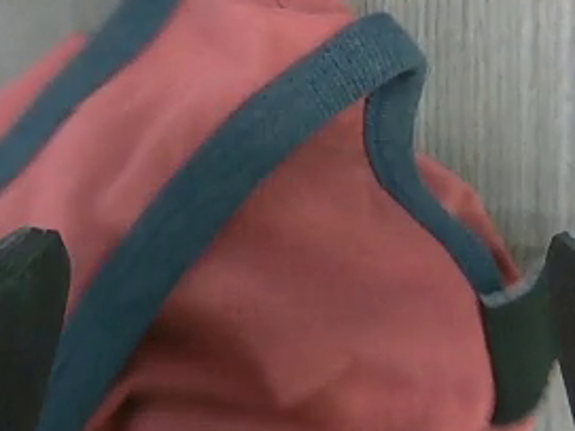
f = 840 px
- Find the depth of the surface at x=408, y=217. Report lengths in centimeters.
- Around 20.4 cm.
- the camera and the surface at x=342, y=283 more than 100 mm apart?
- Yes.
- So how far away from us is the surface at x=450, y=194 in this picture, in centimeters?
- Around 22.7 cm.
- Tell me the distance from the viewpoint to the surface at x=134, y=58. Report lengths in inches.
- Around 8.0 in.
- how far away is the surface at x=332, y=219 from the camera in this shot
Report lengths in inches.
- Around 7.8 in.
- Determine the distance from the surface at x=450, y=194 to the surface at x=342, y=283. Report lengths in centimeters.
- Around 5.3 cm.
